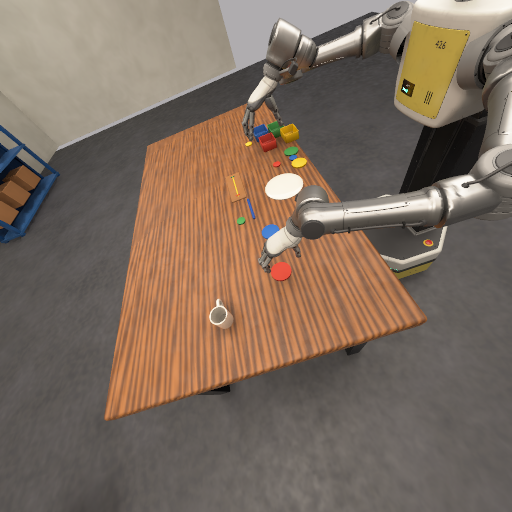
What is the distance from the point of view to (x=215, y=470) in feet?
3.690

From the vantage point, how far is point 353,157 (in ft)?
7.053

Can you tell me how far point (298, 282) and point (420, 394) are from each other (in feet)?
3.277

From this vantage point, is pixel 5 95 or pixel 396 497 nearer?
pixel 396 497

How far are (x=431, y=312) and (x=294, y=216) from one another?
50.22 inches

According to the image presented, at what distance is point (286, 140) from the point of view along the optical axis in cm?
115.9

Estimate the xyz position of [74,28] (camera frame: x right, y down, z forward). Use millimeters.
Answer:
(-3320, -4161, 3830)

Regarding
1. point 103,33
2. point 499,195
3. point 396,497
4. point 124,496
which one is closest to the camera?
point 499,195

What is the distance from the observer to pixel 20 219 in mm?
3339

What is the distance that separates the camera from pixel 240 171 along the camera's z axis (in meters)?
1.152

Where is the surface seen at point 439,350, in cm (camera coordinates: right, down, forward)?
(100.3, 51.7, 114.5)

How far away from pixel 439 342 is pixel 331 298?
3.271 ft

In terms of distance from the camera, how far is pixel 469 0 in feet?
1.793

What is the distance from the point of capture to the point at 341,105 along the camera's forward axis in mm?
2741

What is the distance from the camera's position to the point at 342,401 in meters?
1.138

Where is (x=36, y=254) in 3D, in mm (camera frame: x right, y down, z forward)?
(-2899, -20, 2766)

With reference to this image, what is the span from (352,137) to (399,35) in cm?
181.8

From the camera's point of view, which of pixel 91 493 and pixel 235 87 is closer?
pixel 91 493

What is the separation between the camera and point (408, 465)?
0.956 m

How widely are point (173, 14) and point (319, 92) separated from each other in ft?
11.214

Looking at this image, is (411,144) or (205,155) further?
(411,144)

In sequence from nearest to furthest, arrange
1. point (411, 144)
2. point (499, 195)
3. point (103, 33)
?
point (499, 195) → point (411, 144) → point (103, 33)

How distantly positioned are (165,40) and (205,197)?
17.380 ft
